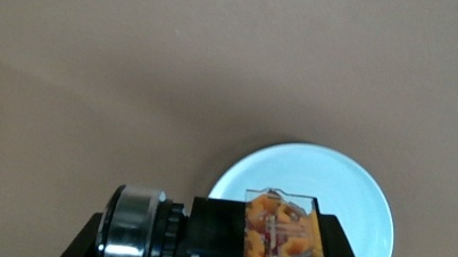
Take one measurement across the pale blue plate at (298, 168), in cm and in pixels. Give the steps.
Physical span: about 15.7 cm
Edges: (241, 160), (392, 225)
Apparent span = sqrt((392 - 241)^2 + (225 - 160)^2) = 164 px
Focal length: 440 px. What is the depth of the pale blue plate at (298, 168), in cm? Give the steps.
Depth = focal length * physical span / apparent span = 440 * 15.7 / 164 = 42.1 cm
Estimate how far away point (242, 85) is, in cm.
42.3
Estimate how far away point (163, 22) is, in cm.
41.7
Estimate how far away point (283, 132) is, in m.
0.427
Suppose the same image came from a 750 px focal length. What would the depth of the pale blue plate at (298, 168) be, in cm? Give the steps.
Depth = focal length * physical span / apparent span = 750 * 15.7 / 164 = 71.8 cm
